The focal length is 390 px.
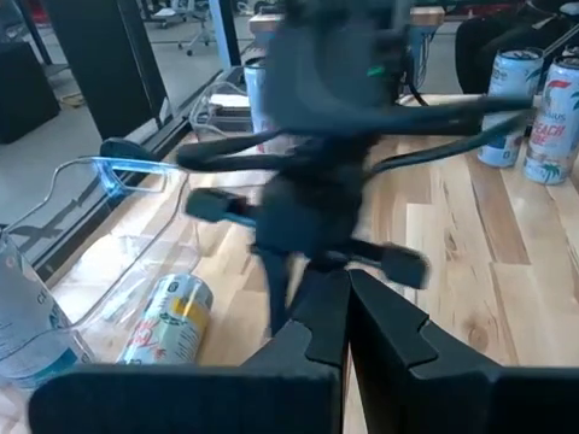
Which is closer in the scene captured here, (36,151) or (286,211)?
(286,211)

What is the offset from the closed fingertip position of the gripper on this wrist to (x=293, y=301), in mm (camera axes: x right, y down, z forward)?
(-14, 42, 177)

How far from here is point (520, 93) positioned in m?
0.488

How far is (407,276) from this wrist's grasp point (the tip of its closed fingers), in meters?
0.161

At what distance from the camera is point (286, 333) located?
68 mm

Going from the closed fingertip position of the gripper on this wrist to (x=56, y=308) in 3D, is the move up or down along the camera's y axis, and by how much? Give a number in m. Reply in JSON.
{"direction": "down", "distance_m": 0.052}

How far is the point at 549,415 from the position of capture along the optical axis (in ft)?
0.113

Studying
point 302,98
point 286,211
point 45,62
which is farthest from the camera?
point 45,62

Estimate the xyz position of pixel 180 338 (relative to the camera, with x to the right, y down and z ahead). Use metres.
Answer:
(-0.090, 0.101, 0.329)

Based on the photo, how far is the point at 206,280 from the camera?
443 millimetres

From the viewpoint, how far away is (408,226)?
477 mm

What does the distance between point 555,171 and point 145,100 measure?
115.30 inches

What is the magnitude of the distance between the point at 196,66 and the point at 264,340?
13.201 feet

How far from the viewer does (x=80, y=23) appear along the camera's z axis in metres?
2.439

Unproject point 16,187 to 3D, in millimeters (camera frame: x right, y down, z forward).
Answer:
(-1740, -188, 2602)

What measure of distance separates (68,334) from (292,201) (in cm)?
23.7

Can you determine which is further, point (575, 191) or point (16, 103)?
point (16, 103)

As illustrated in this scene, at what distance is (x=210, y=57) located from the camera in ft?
13.698

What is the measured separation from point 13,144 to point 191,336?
3545 mm

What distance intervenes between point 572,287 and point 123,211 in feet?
1.848

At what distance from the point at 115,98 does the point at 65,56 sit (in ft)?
1.247

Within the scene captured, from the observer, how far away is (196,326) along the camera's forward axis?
348 millimetres

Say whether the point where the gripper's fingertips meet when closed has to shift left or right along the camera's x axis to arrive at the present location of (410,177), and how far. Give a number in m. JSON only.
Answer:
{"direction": "right", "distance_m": 0.160}

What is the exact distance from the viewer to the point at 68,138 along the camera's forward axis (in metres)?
3.143

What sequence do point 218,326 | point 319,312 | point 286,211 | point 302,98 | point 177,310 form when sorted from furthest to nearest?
point 218,326, point 177,310, point 286,211, point 302,98, point 319,312

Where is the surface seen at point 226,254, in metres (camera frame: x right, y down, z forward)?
(-0.075, 0.046, 0.473)

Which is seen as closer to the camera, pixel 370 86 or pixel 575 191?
pixel 370 86
